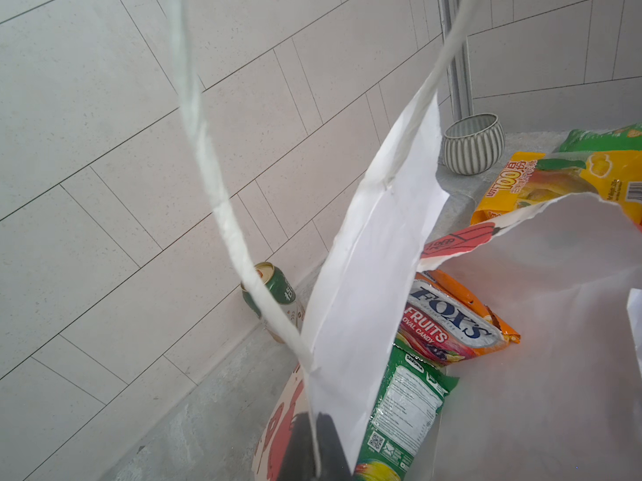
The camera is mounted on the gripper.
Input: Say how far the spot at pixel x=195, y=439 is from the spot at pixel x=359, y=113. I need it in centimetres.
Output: 58.2 centimetres
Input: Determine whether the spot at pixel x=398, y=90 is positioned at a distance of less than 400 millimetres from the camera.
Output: nope
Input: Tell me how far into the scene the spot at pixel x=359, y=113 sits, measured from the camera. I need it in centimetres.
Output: 58.6 centimetres
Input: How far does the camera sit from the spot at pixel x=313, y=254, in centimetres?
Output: 58.9 centimetres
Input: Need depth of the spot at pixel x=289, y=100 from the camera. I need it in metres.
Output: 0.495 metres
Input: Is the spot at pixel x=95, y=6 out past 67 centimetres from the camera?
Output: nope
